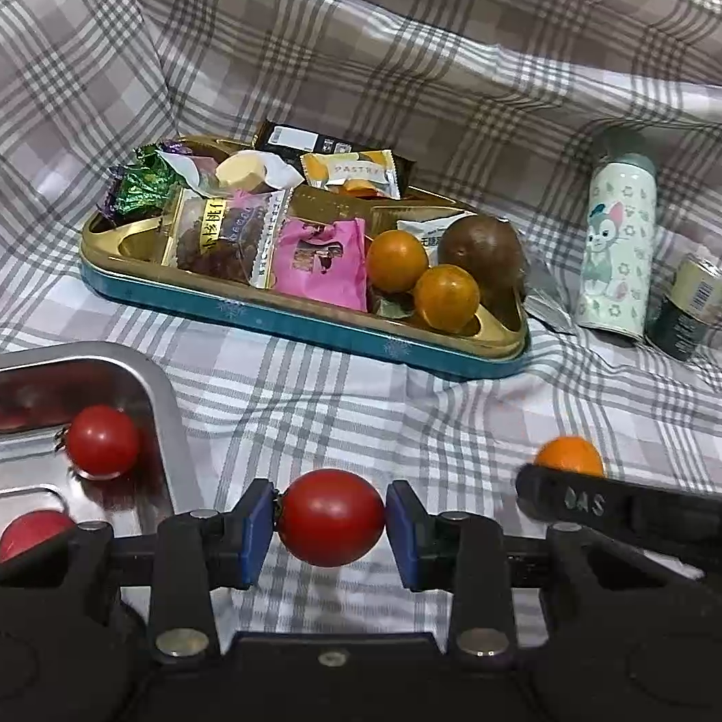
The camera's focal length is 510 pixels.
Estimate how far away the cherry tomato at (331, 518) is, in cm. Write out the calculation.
True size ~ 2.9 cm
Endpoints: (320, 567), (342, 470)
Size in the image = sqrt((342 - 320)**2 + (567 - 470)**2) = 99 px
Distance = focal length * true size / size in the image = 510 * 2.9 / 99 = 14.9 cm
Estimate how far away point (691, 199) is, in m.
0.382
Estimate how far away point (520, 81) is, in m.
0.330
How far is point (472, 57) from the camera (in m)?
0.331
